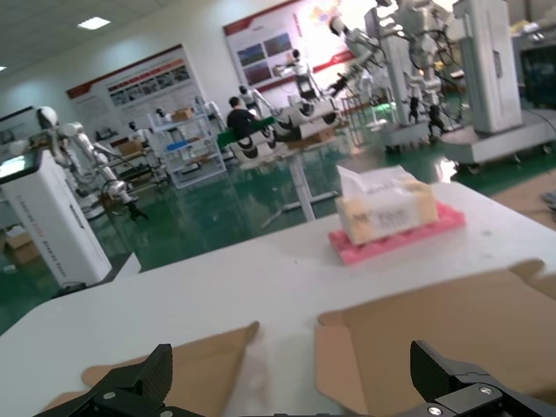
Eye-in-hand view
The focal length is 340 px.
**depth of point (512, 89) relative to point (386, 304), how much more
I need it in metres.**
1.64 m

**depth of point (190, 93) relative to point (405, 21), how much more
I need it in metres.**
3.87 m

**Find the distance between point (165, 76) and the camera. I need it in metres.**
6.11 m

